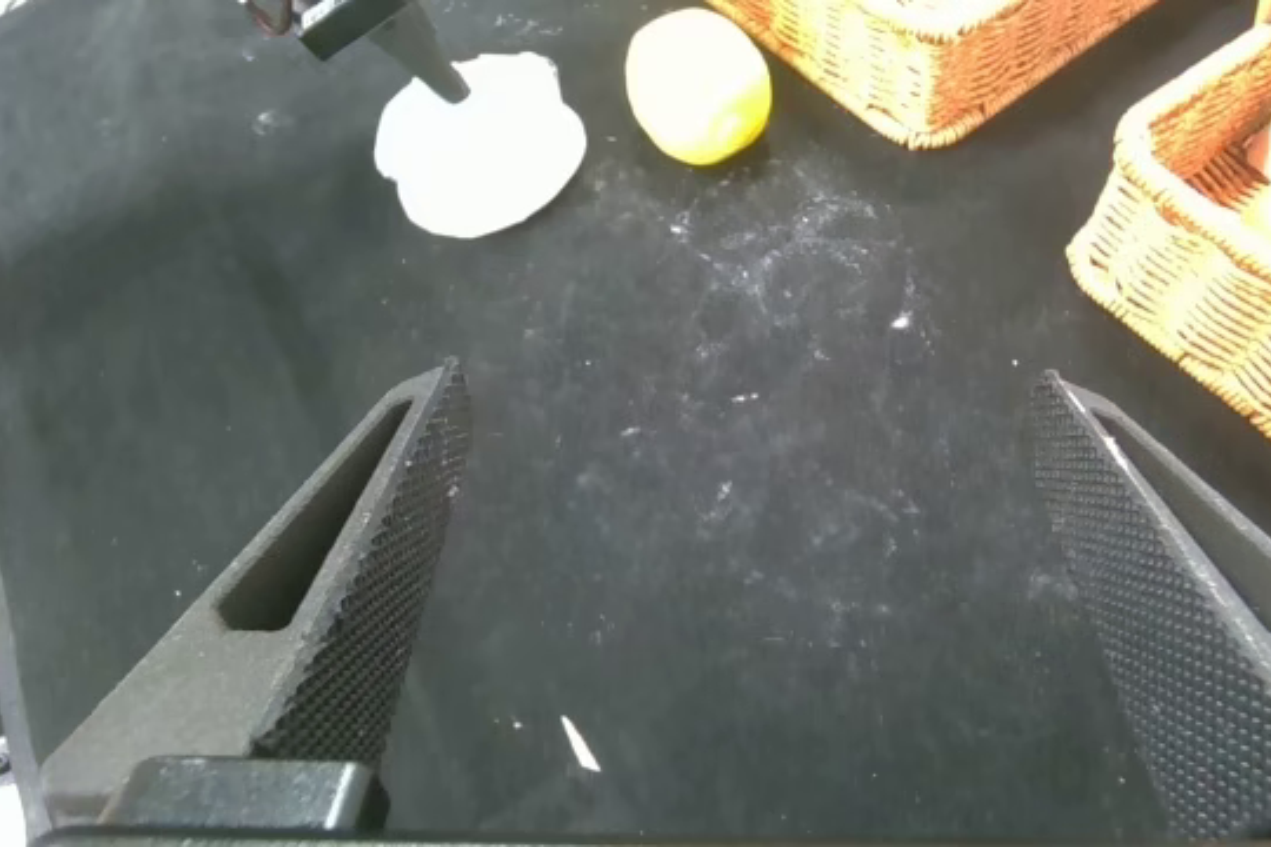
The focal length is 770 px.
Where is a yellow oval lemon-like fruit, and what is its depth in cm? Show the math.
Position in the image: (697, 69)
Opposite edges: (635, 116), (759, 54)
Apparent size = √((759 − 635)² + (116 − 54)²) = 139 px
Actual size ≈ 6.5 cm
Distance from the camera = focal length × actual size ÷ apparent size = 770 × 6.5 ÷ 139 = 36.0 cm
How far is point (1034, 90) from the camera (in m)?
0.376
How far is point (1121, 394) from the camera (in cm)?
29.8
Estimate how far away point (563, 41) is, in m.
0.455
